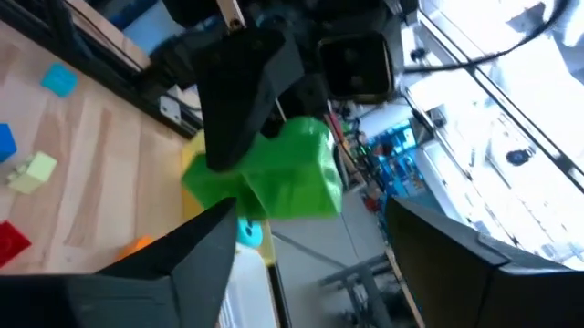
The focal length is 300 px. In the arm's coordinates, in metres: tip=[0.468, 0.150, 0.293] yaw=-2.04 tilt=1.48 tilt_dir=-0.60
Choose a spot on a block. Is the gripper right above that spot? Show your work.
Block: pixel (287, 178)
Where the gripper would land: below the image
Error right in the image: about -0.014 m
Error up in the image: about 0.011 m
Image right, in the arm's axes = (cos(yaw), sin(yaw)) = (cos(-2.04), sin(-2.04)) = (-0.452, -0.892)
Image up, in the arm's axes = (-sin(yaw), cos(yaw)) = (0.892, -0.452)
Move = error right * image right + error up * image up = -0.014 * (-0.452, -0.892) + 0.011 * (0.892, -0.452) = (0.016, 0.008) m
New position = tip + move = (0.468, 0.150) + (0.016, 0.008) = (0.484, 0.158) m
Distance to move = sqrt(0.016^2 + 0.008^2) = 0.018 m
Lined up (within 0.02 m)? 0.018 < 0.02, so yes
